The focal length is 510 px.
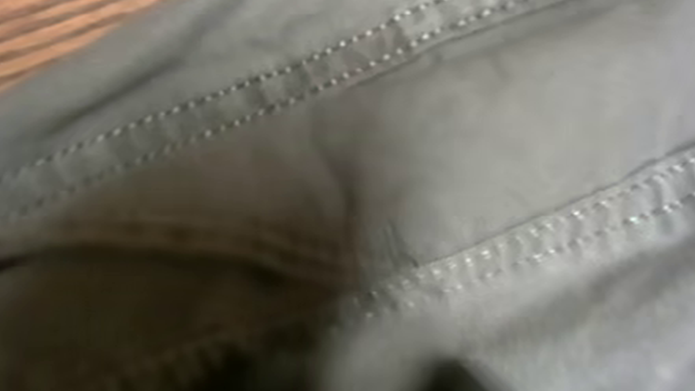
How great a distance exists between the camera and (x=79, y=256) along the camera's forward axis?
0.107 m

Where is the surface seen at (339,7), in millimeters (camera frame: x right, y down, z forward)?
(-2, -43, 116)

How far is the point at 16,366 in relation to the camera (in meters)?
0.105

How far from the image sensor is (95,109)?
0.109m

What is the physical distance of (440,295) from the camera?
0.117 meters

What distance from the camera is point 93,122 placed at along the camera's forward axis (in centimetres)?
10.9

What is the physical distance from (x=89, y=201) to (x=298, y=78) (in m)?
0.052

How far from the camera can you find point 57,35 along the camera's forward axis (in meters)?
0.107

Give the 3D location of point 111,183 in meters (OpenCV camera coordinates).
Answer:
(-0.050, -0.002, 0.108)

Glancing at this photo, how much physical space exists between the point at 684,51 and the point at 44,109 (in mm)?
150

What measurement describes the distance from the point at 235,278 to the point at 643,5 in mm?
118

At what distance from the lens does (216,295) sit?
11.1 cm

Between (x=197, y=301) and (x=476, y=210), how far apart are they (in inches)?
2.60

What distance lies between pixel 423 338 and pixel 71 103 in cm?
9.1

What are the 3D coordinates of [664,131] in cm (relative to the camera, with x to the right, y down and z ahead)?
(7.9, -1.6, 12.5)

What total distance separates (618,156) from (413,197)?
0.053m

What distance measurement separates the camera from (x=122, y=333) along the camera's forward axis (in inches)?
4.25

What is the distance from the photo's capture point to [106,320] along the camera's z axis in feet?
0.353
